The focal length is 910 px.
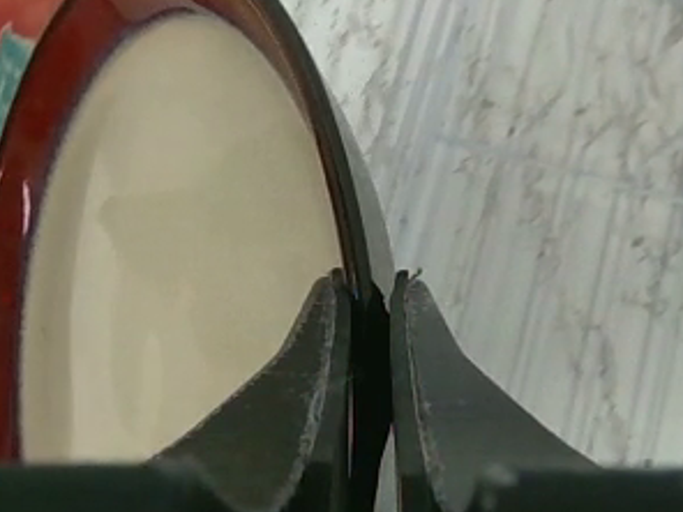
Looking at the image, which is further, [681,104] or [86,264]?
[681,104]

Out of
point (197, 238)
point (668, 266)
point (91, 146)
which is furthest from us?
point (668, 266)

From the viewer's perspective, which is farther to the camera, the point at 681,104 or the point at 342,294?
the point at 681,104

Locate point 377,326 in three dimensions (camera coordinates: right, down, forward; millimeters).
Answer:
(5, 10, 133)

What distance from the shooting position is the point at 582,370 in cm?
44.6

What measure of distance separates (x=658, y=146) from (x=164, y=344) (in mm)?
328

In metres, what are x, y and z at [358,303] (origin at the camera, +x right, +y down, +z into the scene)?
(0.003, 0.007, 0.135)

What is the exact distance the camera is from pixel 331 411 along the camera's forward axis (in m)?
0.093

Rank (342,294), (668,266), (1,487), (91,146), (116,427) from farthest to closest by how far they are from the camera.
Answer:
(668,266)
(91,146)
(116,427)
(342,294)
(1,487)

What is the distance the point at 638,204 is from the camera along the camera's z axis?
458 millimetres

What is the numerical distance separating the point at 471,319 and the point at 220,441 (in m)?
0.378

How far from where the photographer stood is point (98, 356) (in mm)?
249

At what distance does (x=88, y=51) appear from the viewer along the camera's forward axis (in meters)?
0.247

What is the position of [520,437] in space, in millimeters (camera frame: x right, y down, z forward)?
(17, 17, 85)

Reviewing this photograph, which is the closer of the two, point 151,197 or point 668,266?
point 151,197

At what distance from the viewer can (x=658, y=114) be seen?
18.30 inches

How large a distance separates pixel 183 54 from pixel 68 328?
0.093 meters

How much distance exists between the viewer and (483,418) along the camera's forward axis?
0.295ft

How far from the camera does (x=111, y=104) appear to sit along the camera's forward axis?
247mm

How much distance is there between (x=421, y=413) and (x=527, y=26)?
0.425m

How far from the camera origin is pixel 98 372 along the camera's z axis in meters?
0.248

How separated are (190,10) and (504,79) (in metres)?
0.295

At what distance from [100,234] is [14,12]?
11.67 inches
